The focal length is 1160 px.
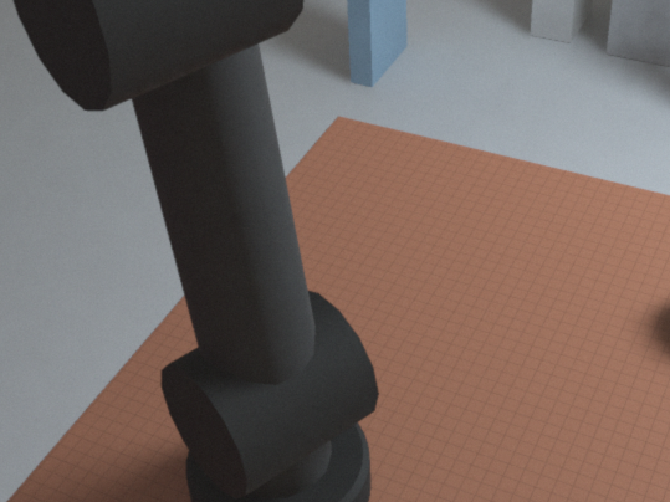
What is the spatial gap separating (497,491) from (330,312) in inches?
6.69

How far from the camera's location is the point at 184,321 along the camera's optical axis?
0.864 metres

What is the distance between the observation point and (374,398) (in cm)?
67.6

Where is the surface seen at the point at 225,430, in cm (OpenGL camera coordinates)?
(-5.9, -9.7, -62.5)

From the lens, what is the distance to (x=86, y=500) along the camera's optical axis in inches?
29.22

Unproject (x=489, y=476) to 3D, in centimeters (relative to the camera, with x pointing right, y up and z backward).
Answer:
(9.9, -14.4, -74.1)

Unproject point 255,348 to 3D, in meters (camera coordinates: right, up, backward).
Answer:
(-0.043, -0.052, -0.622)

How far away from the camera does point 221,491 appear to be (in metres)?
0.699

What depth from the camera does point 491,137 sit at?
2.210m

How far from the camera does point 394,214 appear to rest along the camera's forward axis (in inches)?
37.37

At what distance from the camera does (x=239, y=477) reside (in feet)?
2.109

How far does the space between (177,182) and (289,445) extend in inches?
6.64

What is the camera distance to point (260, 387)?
24.96 inches

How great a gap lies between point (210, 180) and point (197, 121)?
33mm

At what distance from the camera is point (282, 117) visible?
7.534 ft

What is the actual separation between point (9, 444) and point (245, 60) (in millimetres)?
1269
